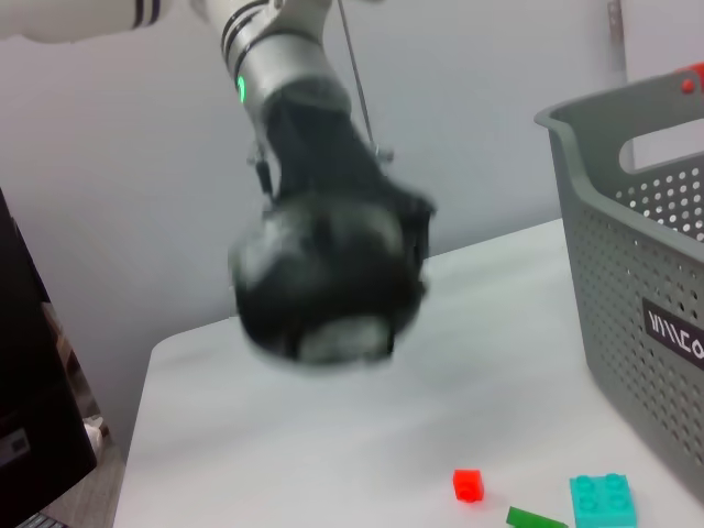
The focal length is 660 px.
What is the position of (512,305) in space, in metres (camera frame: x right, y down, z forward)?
(0.144, 0.036, 0.628)

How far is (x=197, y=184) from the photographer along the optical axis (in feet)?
2.454

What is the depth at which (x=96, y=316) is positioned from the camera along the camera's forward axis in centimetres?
77.5

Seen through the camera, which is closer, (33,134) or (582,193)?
(582,193)

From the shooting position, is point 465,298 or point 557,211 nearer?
point 465,298

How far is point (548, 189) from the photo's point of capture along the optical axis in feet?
2.692

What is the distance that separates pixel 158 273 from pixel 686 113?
56.1 centimetres

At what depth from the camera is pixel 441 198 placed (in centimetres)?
80.3

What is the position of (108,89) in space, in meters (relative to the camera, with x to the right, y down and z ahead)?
(-0.260, -0.185, 0.700)

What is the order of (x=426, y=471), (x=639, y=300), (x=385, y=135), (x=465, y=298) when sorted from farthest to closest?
(x=385, y=135)
(x=465, y=298)
(x=426, y=471)
(x=639, y=300)

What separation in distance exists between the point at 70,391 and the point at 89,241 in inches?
6.45

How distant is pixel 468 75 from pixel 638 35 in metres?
0.183

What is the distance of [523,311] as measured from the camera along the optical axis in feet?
2.005

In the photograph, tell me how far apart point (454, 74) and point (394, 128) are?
0.089m

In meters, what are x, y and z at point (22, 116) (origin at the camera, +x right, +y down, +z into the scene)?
(-0.346, -0.156, 0.694)

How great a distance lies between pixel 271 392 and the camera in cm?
59.0

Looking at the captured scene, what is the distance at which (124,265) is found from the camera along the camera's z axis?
763 mm

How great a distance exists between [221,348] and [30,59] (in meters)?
0.350

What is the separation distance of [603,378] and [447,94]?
0.414 meters

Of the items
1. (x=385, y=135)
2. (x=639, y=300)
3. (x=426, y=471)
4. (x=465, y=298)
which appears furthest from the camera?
(x=385, y=135)

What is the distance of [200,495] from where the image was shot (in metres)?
0.479

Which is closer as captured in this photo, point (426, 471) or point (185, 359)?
point (426, 471)

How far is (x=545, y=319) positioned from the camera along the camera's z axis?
1.930 ft
